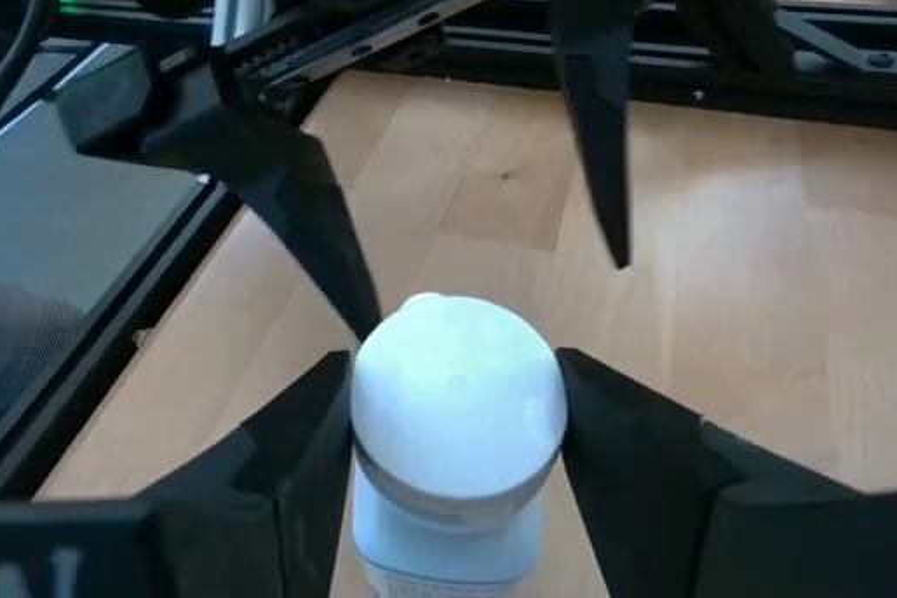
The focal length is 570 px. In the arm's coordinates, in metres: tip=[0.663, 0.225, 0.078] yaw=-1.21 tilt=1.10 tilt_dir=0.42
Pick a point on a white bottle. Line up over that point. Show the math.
White bottle: pixel (458, 391)
Going straight down, the gripper lands at: (462, 379)
Error right in the image ≈ -0.001 m
Error up in the image ≈ -0.007 m
Image right, in the arm's axes = (cos(yaw), sin(yaw)) = (cos(-1.21), sin(-1.21)) = (0.353, -0.936)
Image up, in the arm's axes = (-sin(yaw), cos(yaw)) = (0.936, 0.353)
Move = error right × image right + error up × image up = -0.001 × (0.353, -0.936) + (-0.007) × (0.936, 0.353) = (-0.007, -0.002) m
New position = tip + move = (0.663, 0.225) + (-0.007, -0.002) = (0.656, 0.223) m
Length of the move = √((-0.007)² + (-0.002)²) = 0.007 m
Already lined up (within 0.02 m)? 0.007 < 0.02, so yes
